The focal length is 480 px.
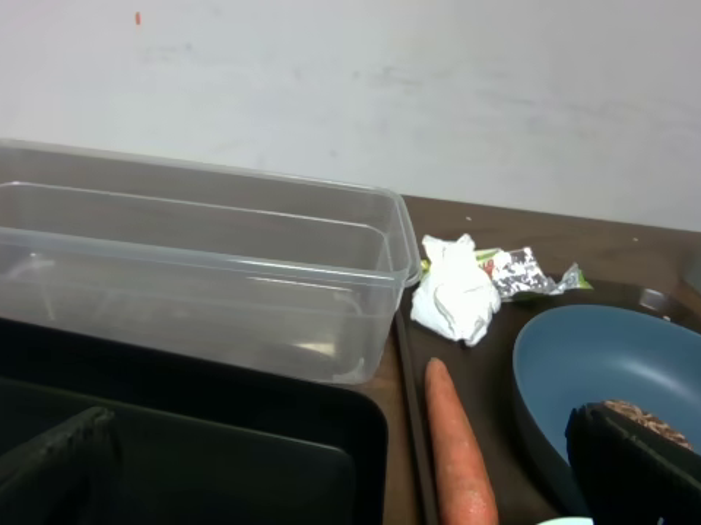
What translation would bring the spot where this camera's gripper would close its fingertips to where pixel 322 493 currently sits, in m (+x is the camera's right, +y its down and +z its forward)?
(-0.014, 0.091, 0.159)

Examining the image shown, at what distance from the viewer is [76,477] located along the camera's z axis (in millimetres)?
80

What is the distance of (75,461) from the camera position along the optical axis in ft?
0.261

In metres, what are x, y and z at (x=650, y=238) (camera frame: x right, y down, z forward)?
(0.400, -0.032, 0.630)

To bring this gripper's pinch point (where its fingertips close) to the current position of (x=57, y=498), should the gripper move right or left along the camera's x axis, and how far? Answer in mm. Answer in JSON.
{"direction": "left", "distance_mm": 46}

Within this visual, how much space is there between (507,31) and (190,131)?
0.386 metres

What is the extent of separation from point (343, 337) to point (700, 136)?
58.3cm

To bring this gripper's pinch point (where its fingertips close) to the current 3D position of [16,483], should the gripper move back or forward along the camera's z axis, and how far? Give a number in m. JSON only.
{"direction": "back", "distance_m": 0.030}

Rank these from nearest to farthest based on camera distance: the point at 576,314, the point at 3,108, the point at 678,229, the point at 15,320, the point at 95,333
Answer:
the point at 15,320
the point at 95,333
the point at 576,314
the point at 3,108
the point at 678,229

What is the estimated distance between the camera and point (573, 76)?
1.826 feet

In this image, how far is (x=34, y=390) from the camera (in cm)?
27.9

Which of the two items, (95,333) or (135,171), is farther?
(135,171)

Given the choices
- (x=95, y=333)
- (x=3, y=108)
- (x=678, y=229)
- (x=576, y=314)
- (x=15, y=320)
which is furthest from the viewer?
(x=678, y=229)

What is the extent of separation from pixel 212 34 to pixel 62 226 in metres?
0.274

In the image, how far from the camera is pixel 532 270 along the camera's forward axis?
0.431 meters

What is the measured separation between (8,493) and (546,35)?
0.611 m

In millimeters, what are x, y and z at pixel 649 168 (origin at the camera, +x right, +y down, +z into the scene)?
(393, -124, 624)

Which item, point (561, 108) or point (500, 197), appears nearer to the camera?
point (561, 108)

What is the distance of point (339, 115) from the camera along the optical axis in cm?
57.0

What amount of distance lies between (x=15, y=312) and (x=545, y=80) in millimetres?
568

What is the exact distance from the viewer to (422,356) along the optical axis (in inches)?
14.14

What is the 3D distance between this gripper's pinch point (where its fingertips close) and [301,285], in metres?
0.177

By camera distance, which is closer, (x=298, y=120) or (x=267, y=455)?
(x=267, y=455)

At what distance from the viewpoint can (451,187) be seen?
0.627 meters

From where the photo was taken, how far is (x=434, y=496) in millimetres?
256

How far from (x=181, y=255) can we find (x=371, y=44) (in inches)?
15.09

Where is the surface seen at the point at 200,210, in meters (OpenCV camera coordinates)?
(-0.120, -0.042, 0.380)
